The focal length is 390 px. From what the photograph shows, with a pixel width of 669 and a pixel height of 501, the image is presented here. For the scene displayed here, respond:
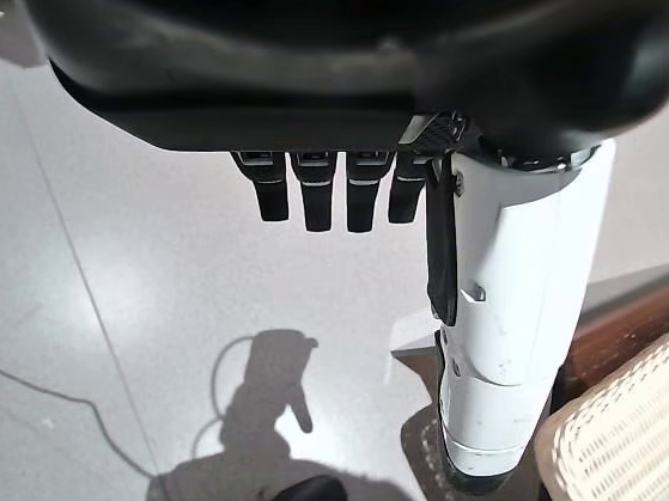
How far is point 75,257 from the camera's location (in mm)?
649

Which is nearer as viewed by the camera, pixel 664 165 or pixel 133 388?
pixel 133 388

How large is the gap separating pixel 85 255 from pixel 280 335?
35.3 cm

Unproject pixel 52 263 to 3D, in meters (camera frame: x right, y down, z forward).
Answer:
(-0.463, 0.022, 0.639)

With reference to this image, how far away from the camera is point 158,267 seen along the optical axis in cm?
66.4

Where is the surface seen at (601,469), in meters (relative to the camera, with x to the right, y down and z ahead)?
(0.178, 0.146, 0.251)

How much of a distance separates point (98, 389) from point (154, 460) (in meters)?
0.136

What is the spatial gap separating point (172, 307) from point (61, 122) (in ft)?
1.436

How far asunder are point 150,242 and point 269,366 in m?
0.302

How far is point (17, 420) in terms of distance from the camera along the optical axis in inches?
21.53

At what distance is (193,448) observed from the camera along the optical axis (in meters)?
0.567

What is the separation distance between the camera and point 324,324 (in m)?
0.667

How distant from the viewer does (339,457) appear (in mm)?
589

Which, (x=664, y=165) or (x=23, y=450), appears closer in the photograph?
(x=23, y=450)

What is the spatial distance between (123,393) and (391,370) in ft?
1.376

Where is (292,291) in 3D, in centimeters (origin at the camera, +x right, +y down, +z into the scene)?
(-7.5, 7.2, 68.2)

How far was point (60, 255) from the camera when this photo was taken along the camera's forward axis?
64.7 centimetres

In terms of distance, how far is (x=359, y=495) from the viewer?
0.572m

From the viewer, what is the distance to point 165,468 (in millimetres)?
552

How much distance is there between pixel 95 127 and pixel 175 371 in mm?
499
